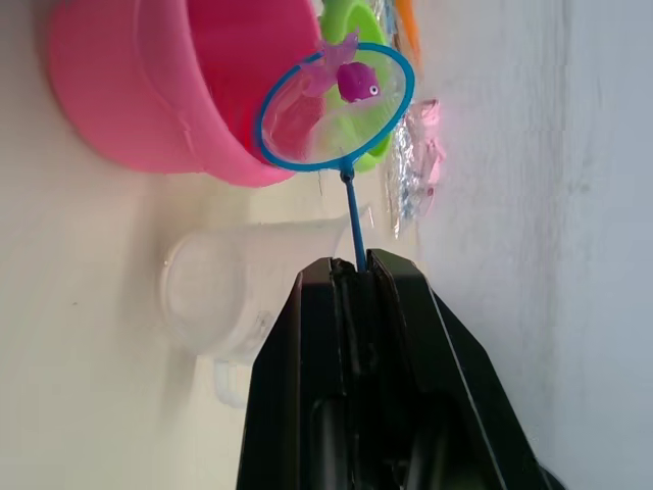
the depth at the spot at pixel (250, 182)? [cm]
16.3
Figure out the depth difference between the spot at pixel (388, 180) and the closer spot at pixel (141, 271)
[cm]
34.0
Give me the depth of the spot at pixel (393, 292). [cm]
7.0
